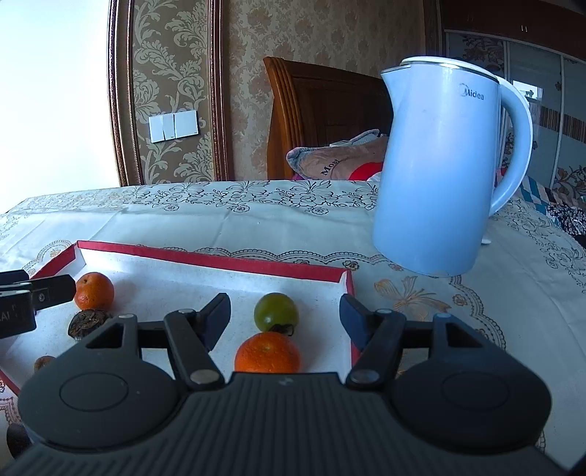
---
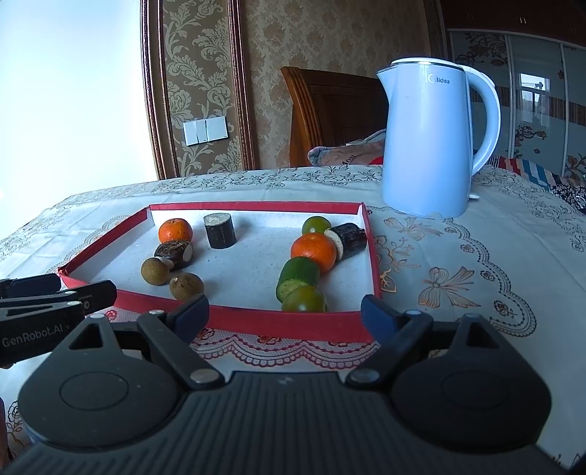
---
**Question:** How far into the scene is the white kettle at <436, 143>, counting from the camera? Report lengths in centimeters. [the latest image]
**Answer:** 32.3 cm

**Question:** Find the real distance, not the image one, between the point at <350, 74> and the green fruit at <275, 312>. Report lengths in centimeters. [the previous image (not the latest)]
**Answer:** 153.0 cm

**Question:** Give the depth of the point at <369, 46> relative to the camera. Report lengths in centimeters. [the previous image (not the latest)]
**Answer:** 142.5 cm

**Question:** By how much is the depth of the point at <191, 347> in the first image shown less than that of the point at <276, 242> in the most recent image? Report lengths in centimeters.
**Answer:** 25.1 cm

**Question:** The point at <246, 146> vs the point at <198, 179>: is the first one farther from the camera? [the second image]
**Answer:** yes

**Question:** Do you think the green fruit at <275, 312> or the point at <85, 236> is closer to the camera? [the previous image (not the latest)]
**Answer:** the green fruit at <275, 312>

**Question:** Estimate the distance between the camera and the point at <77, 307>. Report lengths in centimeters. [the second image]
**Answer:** 11.2 cm

